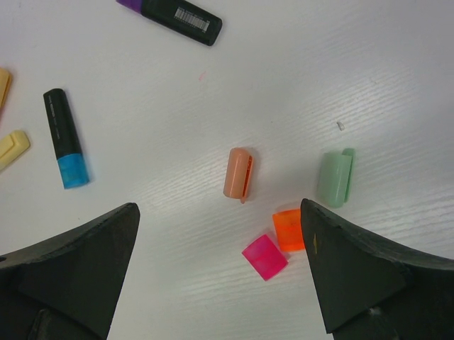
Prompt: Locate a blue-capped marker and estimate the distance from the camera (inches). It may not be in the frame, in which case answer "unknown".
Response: (66,138), 11.2 inches

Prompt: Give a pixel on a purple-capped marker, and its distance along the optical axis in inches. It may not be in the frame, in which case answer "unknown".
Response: (177,13), 9.3 inches

